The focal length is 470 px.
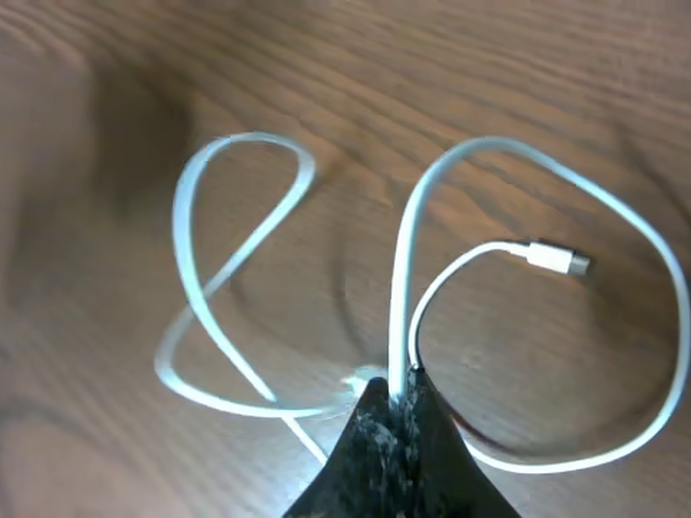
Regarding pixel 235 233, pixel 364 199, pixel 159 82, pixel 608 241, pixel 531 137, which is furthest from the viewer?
pixel 159 82

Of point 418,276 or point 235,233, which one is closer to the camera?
point 418,276

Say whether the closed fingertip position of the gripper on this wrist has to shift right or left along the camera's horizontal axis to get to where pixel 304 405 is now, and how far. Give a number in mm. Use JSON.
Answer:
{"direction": "left", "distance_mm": 27}

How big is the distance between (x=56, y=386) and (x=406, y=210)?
0.752 feet

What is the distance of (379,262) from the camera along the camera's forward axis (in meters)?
0.221

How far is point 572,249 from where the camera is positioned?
0.614 ft

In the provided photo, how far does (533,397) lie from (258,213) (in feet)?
0.537

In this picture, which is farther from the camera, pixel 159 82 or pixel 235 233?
pixel 159 82

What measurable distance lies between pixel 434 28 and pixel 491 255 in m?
0.126

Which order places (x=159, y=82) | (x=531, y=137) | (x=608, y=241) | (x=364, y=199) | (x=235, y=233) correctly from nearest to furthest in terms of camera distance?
1. (x=608, y=241)
2. (x=531, y=137)
3. (x=364, y=199)
4. (x=235, y=233)
5. (x=159, y=82)

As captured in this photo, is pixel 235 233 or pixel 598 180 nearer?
pixel 598 180

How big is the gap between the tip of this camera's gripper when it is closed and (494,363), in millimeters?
110

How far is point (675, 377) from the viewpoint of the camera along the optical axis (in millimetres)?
163

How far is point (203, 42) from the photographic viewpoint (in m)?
0.304

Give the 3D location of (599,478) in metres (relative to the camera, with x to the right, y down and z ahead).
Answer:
(0.095, 0.082, 0.166)

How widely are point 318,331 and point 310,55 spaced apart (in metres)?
0.156

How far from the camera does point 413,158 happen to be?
226 mm

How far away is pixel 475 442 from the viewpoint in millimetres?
186

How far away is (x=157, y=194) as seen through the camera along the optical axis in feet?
0.948

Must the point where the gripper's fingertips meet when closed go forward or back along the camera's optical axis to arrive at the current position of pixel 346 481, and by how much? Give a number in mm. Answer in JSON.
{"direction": "back", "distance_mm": 36}

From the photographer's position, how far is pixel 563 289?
18.5 cm

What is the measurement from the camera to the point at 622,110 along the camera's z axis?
0.627 feet

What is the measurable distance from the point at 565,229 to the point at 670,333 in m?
0.056

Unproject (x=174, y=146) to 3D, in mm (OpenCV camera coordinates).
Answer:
(-102, -69, 292)

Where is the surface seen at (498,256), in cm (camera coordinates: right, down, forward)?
(6.7, -0.1, 19.9)

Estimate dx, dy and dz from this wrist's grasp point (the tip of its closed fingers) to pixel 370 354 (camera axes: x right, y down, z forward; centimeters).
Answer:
(0.4, 0.9, 11.9)

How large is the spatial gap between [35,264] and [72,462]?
129 mm
